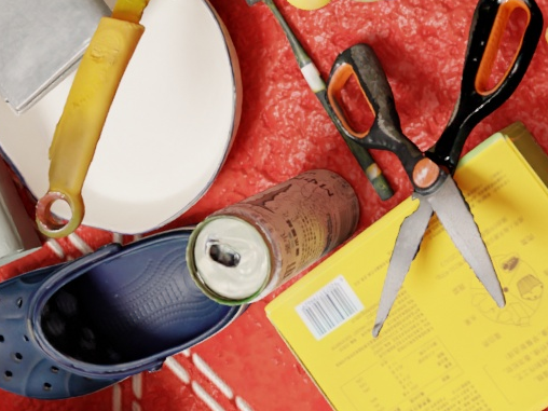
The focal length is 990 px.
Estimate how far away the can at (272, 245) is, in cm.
63.5
